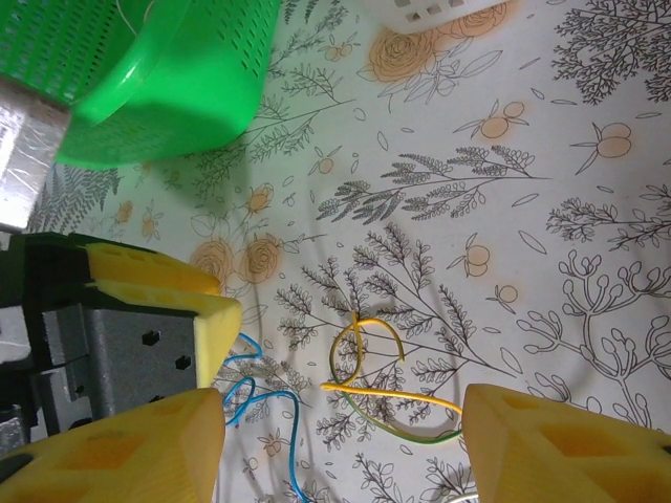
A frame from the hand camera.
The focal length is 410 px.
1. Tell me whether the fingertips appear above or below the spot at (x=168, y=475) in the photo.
above
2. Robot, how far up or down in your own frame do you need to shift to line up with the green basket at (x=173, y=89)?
up 5.9 centimeters
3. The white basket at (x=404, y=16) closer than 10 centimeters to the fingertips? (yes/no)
no
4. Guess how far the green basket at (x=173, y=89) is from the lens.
approximately 20.4 centimeters
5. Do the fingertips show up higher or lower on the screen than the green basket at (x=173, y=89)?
lower
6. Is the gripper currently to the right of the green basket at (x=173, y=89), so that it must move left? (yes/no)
yes
